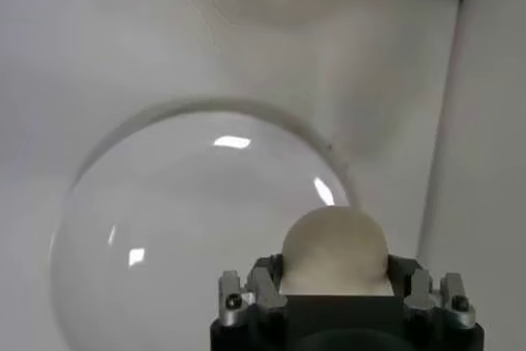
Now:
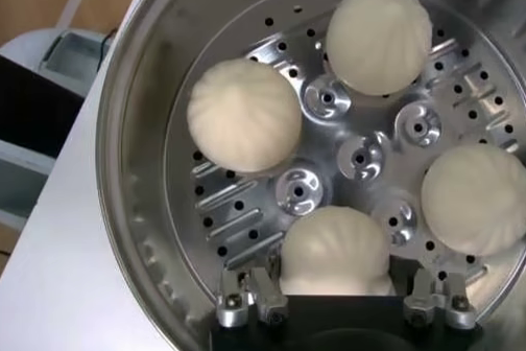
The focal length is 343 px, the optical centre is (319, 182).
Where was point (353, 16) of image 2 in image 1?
out of view
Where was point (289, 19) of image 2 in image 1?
out of view
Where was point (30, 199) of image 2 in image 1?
out of view
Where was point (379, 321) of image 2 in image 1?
on the gripper
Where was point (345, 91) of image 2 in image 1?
out of view
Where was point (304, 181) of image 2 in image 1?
out of view
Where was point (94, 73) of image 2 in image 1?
out of view
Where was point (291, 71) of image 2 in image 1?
out of view
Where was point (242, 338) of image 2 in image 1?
on the gripper
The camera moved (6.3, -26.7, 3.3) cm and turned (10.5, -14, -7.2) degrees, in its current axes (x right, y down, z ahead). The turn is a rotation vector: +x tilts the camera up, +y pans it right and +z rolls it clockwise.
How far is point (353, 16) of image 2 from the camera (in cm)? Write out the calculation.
In image 1: out of view, so can't triangulate
Depth by eye ≈ 22.8 cm
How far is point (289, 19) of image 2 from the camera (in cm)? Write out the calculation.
In image 1: out of view, so can't triangulate
Depth by eye ≈ 26.6 cm
